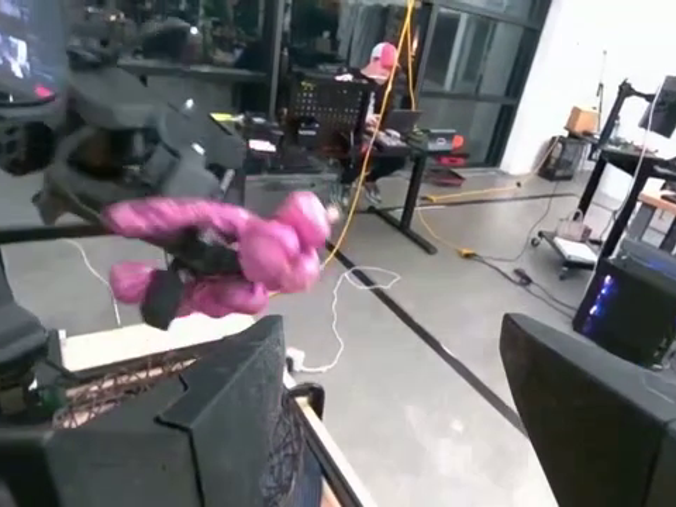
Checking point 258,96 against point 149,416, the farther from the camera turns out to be point 258,96.
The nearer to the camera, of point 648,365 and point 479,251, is point 648,365.
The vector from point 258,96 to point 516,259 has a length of 2.42m.
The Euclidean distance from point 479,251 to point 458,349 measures 1.35m.
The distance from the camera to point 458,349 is 2.39m.
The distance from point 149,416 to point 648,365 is 2.99m.
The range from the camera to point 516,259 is 3.49m.
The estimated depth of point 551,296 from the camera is 3.08m.
